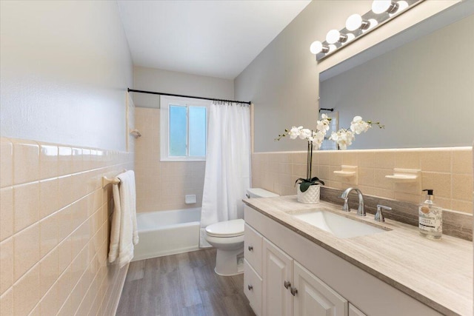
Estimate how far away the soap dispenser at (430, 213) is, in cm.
77.2
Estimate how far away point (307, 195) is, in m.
1.349
